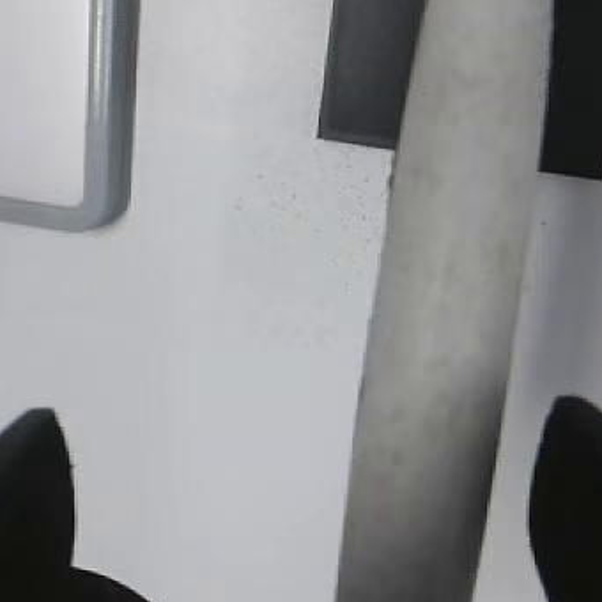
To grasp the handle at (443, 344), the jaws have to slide right.
